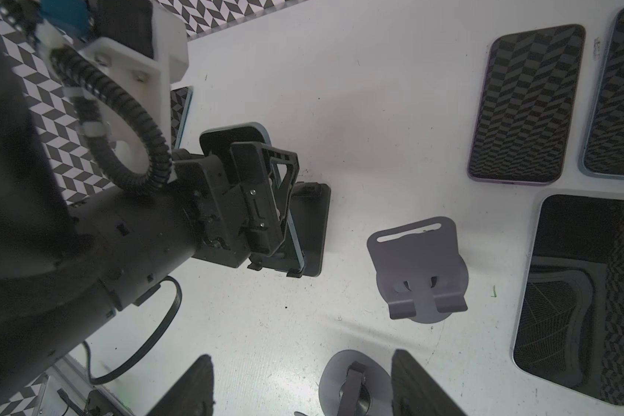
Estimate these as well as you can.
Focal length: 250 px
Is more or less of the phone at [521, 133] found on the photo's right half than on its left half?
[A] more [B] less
A
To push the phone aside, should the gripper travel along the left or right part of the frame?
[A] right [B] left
A
